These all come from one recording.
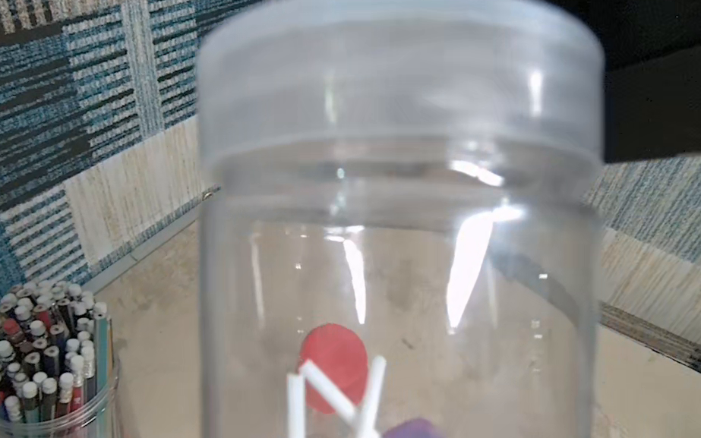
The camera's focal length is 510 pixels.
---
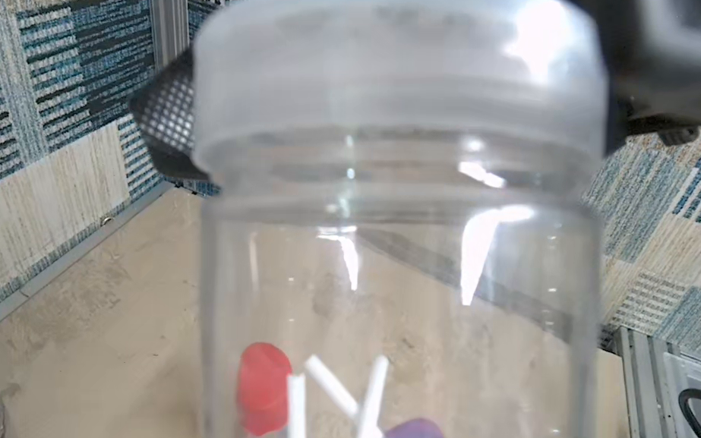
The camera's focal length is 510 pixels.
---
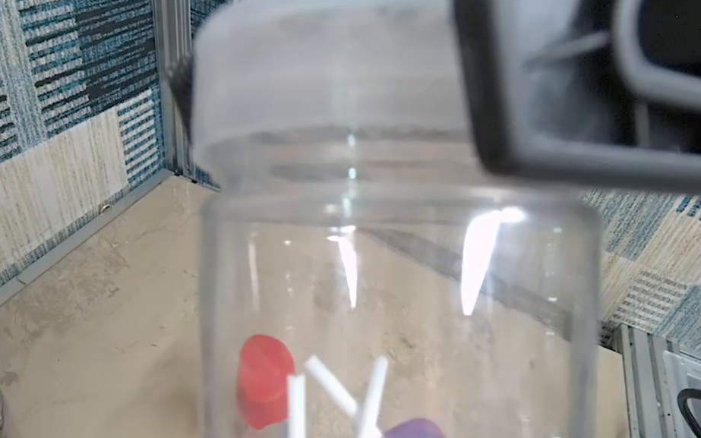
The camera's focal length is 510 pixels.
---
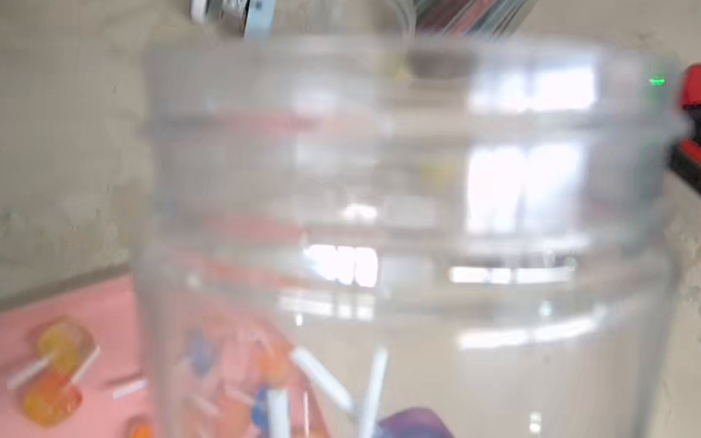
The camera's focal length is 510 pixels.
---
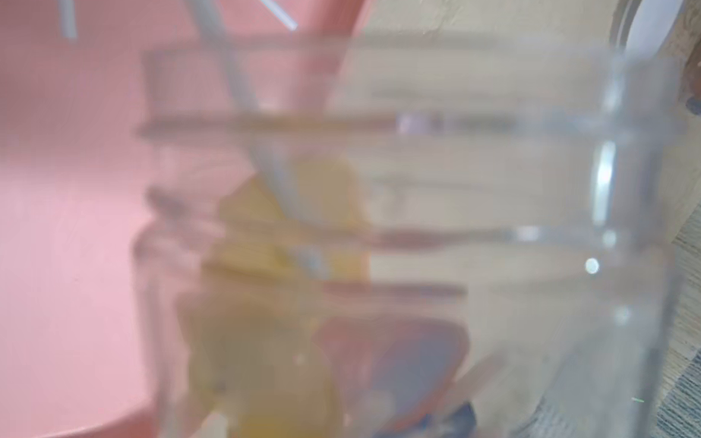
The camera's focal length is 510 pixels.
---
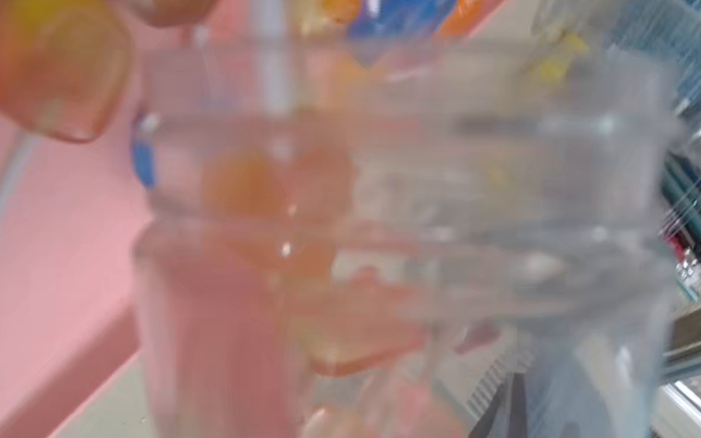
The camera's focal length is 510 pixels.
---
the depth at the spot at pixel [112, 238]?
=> Around 0.130 m.
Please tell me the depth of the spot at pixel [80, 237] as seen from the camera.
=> Around 0.121 m.
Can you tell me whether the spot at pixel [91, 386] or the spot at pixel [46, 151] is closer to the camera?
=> The spot at pixel [46, 151].
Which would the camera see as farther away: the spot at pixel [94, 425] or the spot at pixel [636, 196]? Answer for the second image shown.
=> The spot at pixel [636, 196].
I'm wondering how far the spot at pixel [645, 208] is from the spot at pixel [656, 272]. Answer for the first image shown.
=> Around 0.092 m.
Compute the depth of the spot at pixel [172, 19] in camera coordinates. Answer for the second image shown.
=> Around 0.749 m.
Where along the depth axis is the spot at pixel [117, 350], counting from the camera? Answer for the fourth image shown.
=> Around 0.263 m.
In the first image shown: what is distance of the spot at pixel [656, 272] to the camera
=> Around 0.646 m.
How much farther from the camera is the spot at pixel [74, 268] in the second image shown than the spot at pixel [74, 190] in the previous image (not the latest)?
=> 0.505 m.
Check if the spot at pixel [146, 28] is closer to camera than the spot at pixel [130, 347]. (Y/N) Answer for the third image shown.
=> N.
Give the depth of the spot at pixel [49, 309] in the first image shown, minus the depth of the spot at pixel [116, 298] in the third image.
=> -0.257 m.
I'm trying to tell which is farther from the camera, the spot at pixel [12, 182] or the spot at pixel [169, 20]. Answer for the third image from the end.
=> The spot at pixel [169, 20].
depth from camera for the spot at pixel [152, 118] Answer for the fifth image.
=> Around 0.137 m.
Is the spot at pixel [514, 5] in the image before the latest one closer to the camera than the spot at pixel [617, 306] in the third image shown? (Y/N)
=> Y.
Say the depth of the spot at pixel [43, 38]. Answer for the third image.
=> Around 0.598 m.
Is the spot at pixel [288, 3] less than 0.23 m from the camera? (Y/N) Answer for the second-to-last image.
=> Y.
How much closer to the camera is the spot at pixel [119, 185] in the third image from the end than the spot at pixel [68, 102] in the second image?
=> 0.341 m.
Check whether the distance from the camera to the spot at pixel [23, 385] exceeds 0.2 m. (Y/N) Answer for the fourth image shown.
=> Y.
